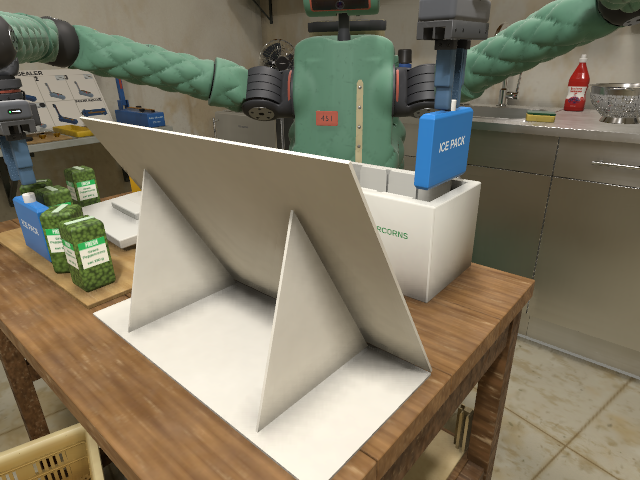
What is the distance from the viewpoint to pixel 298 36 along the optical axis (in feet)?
9.438

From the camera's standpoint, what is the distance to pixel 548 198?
1.629 metres

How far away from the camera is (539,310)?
1766 mm

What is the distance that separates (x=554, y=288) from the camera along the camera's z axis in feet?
5.576

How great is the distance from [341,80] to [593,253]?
1.099m

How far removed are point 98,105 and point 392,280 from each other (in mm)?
2330

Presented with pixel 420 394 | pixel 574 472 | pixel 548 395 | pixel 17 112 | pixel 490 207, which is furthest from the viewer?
pixel 490 207

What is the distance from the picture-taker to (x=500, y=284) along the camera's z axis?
67.3cm

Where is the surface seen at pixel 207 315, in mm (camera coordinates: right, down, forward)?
(-154, 104, 602)

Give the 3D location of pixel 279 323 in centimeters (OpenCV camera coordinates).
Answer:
(-3.7, 7.6, 39.7)

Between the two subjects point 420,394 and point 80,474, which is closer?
point 420,394

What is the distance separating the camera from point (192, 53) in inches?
107.21

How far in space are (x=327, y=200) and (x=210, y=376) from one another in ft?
0.884

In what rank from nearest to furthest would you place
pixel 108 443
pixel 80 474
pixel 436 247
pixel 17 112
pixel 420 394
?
pixel 108 443, pixel 420 394, pixel 436 247, pixel 17 112, pixel 80 474

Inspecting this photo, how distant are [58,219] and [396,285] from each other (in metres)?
0.567

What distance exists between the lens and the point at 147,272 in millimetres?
567

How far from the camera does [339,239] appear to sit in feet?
1.215

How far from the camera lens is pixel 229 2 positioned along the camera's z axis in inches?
111.46

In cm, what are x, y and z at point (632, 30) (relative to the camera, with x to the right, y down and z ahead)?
(125.4, -84.1, 176.3)

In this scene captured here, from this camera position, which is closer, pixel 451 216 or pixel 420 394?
pixel 420 394

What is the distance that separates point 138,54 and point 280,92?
387mm

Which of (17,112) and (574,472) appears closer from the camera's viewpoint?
(17,112)

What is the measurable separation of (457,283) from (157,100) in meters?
2.451
